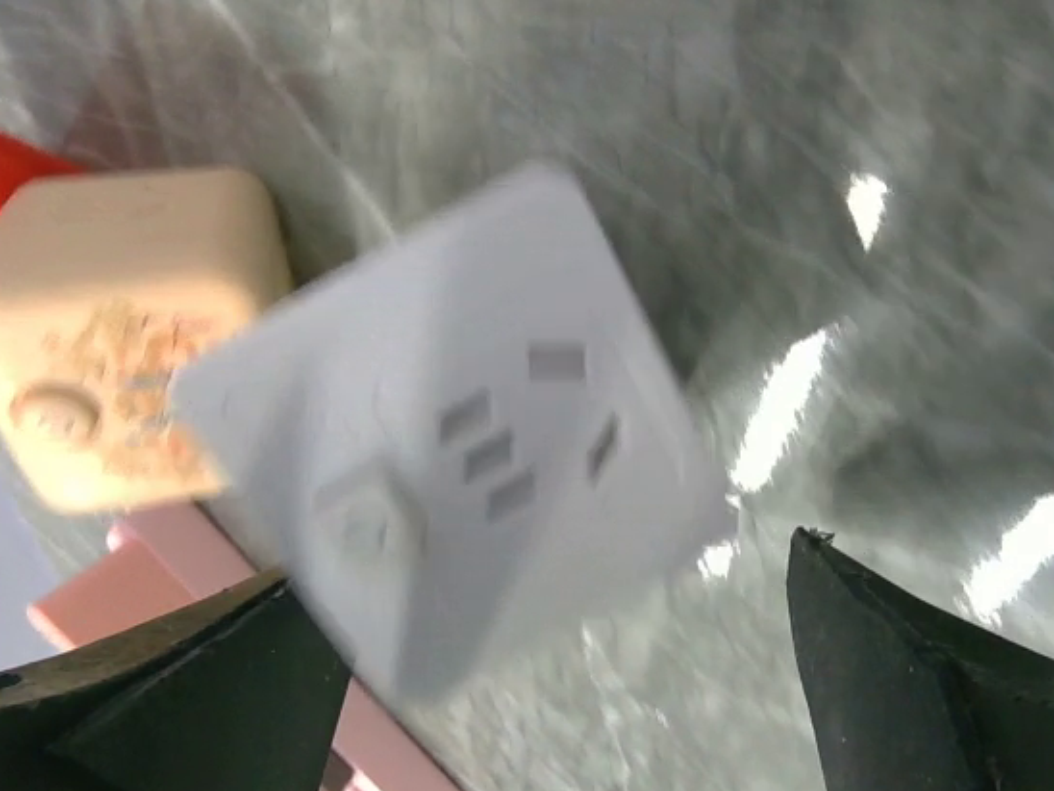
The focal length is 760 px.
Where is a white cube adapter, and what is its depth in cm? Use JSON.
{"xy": [462, 491], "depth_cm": 10.3}
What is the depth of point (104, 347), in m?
0.145
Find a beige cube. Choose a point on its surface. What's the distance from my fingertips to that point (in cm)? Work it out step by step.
Where the fingertips would meet: pixel (574, 552), depth: about 14.9 cm
Beige cube: pixel (125, 318), depth: about 14.3 cm
Ahead = object depth - fingertip depth = 14.3 - 14.9 = -0.6 cm
Right of the fingertips: about -8.6 cm
Down from the fingertips: about -4.5 cm
Distance = sqrt(ahead^2 + right^2 + down^2) = sqrt((-0.6)^2 + (-8.6)^2 + (-4.5)^2) = 9.7 cm
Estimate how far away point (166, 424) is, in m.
0.158
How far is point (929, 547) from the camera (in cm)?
14.8
